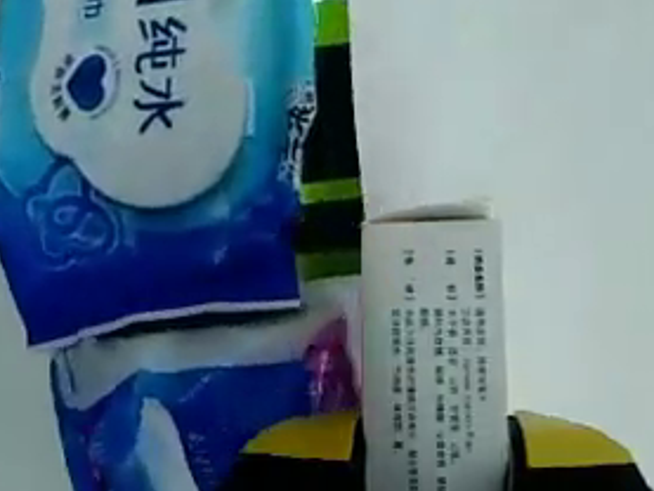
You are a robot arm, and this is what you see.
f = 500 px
Measured from the camera, point column 468, row 433 is 3.3 inches away.
The distance from the camera to point column 596, row 175 is 6.4 inches.
Going straight from point column 596, row 175 to point column 612, row 470 covers 4.8 inches.
In this image, the depth of point column 116, row 463 is roughly 4.7 inches.
The camera is separated from point column 303, row 395 by 4.7 inches.
The image puts point column 36, row 192 at a depth of 5.3 inches.
From the lens, point column 612, row 470 is about 2.9 inches away.
